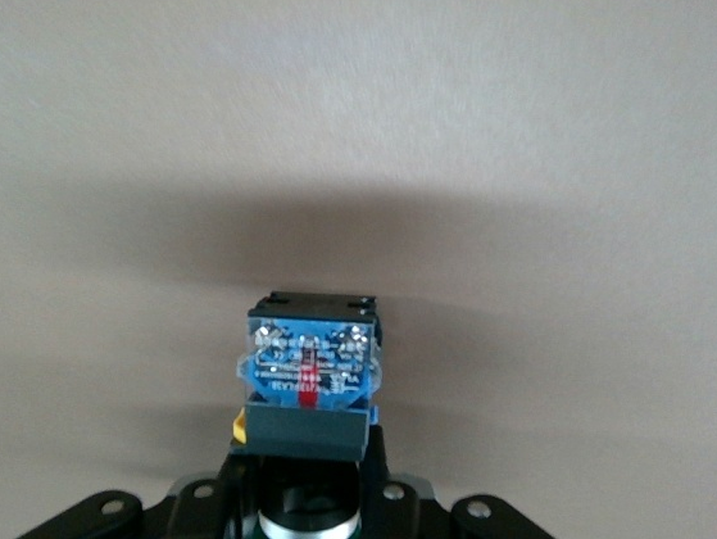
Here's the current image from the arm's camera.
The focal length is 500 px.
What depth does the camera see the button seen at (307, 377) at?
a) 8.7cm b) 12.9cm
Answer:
b
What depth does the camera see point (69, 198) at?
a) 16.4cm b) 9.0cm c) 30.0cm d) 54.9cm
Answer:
a
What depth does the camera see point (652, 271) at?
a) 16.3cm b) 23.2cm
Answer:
a
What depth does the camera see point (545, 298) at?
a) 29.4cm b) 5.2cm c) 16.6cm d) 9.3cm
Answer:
c
